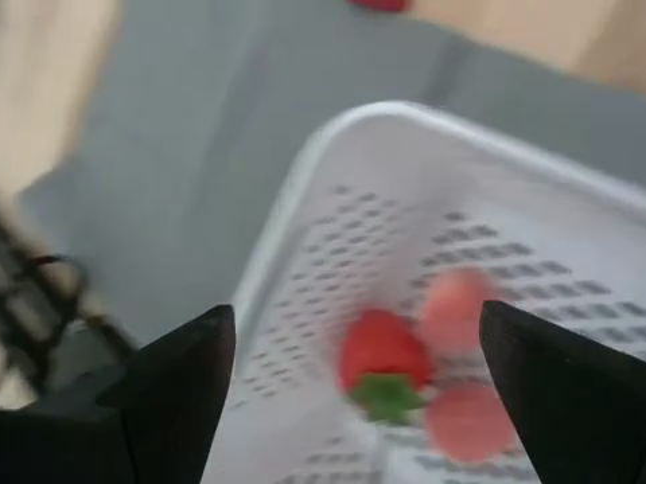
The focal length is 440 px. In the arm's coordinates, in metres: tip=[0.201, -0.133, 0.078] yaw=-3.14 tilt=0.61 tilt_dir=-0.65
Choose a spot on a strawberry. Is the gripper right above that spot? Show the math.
Strawberry: pixel (382, 356)
Spot straight below the gripper: (434, 293)
Error right in the image: about -0.016 m
Error up in the image: about -0.024 m
Image right, in the arm's axes = (cos(yaw), sin(yaw)) = (cos(-3.14), sin(-3.14)) = (-1.000, -0.002)
Image up, in the arm's axes = (-sin(yaw), cos(yaw)) = (0.002, -1.000)
Move = error right * image right + error up * image up = -0.016 * (-1.000, -0.002) + (-0.024) * (0.002, -1.000) = (0.016, 0.024) m
New position = tip + move = (0.201, -0.133) + (0.016, 0.024) = (0.217, -0.109) m
Length of the move = sqrt(0.016^2 + 0.024^2) = 0.029 m
Lined up (within 0.02 m)? 0.029 >= 0.02, so no
